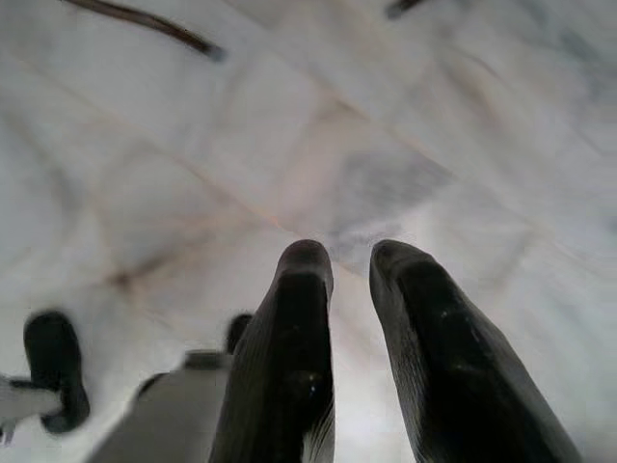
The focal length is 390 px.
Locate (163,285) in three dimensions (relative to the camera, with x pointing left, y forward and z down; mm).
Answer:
(242, 646, 90)

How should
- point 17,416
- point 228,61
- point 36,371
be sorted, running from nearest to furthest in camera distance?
point 17,416 < point 36,371 < point 228,61

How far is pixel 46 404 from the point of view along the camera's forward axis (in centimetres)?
56.0

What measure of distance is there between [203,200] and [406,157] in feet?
1.197

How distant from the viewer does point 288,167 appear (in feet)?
2.222

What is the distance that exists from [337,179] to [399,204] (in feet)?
0.379

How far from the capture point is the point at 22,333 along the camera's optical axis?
62.8 centimetres

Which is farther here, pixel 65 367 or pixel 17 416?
pixel 65 367

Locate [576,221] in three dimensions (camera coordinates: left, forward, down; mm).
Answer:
(-539, 782, -20)

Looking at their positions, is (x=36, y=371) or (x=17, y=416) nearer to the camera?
(x=17, y=416)

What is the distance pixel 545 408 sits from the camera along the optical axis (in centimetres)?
6.6

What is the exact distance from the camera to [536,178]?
788 millimetres

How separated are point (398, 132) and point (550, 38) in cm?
46.4

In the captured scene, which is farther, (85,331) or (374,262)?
(85,331)

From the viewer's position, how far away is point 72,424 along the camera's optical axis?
0.601 m

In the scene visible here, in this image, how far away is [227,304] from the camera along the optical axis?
0.648 m

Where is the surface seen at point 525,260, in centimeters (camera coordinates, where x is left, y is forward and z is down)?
(-40.3, 72.1, 5.5)

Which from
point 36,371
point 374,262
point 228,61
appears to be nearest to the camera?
point 374,262

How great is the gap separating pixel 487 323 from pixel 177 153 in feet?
2.229

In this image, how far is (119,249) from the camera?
649mm

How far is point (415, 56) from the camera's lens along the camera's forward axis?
79.9cm

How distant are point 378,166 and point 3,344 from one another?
2.246 ft

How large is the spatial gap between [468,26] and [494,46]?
0.072 m
